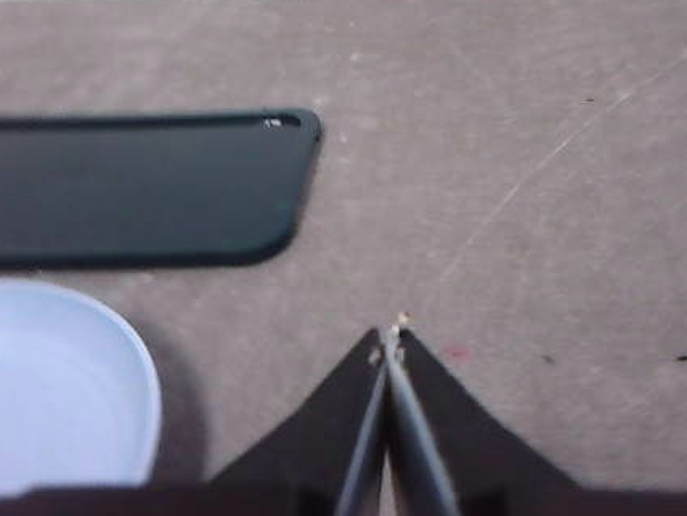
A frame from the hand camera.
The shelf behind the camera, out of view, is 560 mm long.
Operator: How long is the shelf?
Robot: The shelf is 560 mm long.
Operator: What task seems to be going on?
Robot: A gripper is held over a surface with a tray and a round dish, perhaps for a pick-and-place task, but it isn't clear which.
Operator: How far does the camera sit from point <371, 243> (centimetres)?
Robot: about 36.6 cm
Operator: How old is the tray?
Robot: The photo can't show how old the tray is.
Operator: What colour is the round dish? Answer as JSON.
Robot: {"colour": "pale blue"}
Operator: Compute the depth of point <676, 423> in camera coordinates. (Unit: centimetres)
Robot: about 26.1 cm
Operator: Work out how far point <299, 288> is from the black tray at <89, 185>. (Unit: centimetres)
Robot: about 16.3 cm
